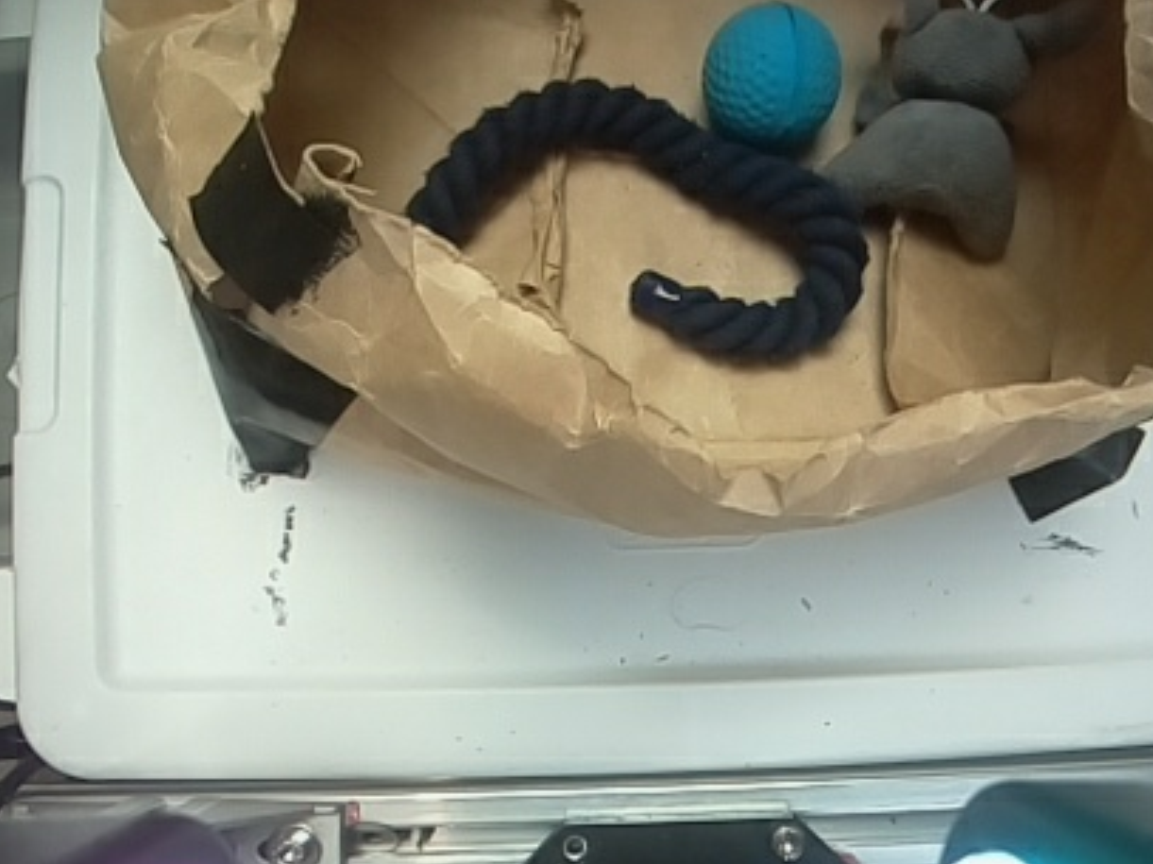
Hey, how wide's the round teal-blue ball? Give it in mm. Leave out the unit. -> 38
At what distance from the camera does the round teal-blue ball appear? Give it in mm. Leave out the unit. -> 256
